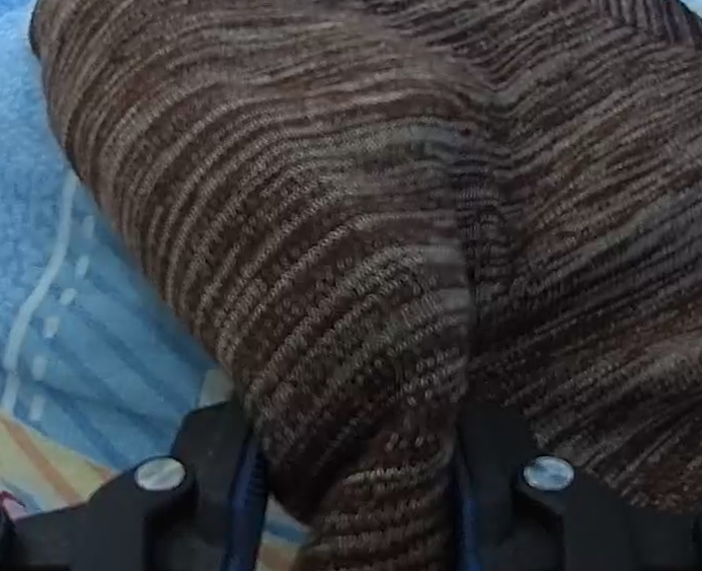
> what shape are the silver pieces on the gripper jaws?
They are round, like flat discs.
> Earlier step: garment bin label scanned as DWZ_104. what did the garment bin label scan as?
DWZ_104
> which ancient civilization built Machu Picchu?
The Inca
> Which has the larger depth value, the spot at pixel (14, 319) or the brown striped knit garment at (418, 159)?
Probably the spot at pixel (14, 319).
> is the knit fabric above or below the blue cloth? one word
Above
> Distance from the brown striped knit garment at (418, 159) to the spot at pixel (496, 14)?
Around 7.3cm, point to point.
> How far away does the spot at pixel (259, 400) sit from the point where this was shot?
I'd say 9.6cm.
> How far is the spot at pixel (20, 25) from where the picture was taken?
Close to 24.0cm.
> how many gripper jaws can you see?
There are two gripper jaws in view.
